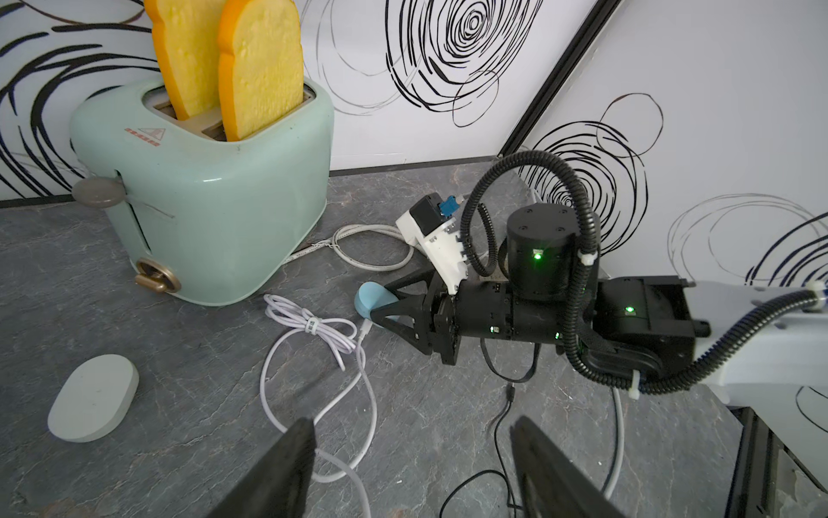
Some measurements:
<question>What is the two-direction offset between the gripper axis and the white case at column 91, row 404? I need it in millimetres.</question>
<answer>left: 250 mm, then down: 107 mm</answer>
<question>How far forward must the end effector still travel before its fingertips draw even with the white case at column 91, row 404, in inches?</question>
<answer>3.6 in</answer>
